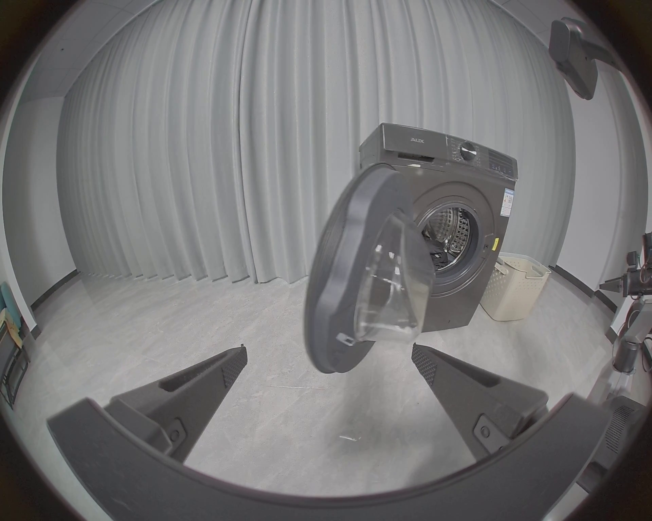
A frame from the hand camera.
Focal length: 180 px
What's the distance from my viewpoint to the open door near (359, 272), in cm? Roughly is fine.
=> Close to 23 cm.
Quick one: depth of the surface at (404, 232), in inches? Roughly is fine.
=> Roughly 11 in from the viewpoint.
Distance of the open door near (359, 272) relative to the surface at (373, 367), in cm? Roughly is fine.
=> The distance is about 60 cm.
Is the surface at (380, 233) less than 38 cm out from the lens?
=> yes
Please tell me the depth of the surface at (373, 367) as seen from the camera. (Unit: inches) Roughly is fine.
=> 25 in or so.
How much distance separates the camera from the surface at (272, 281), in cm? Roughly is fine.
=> Somewhere near 124 cm.
